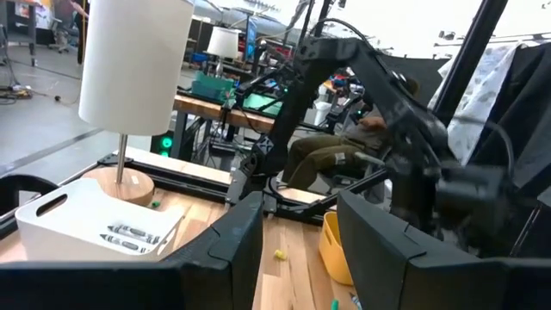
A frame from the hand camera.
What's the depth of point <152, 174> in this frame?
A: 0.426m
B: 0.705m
B
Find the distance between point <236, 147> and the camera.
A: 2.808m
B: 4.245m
A
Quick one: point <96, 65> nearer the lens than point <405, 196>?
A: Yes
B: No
B
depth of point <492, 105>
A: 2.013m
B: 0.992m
A
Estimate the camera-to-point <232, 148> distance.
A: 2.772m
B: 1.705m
A
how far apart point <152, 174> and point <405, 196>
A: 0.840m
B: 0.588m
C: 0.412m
B
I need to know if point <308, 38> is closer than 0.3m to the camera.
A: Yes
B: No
B
